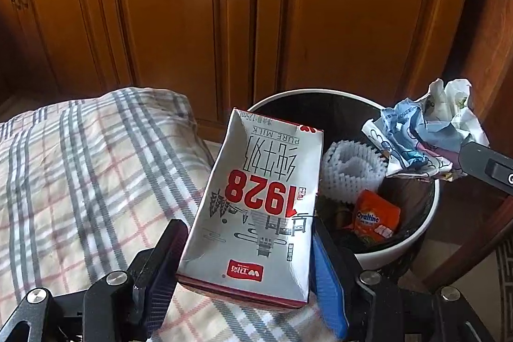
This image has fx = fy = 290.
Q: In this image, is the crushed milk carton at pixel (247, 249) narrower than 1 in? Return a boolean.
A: false
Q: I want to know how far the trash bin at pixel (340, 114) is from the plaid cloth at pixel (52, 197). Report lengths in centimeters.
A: 32.3 cm
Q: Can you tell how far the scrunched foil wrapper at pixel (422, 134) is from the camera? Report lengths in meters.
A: 0.134 m
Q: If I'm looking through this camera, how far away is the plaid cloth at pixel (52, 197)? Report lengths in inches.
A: 9.0 in
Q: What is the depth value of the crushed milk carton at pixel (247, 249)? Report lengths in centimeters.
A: 9.9 cm
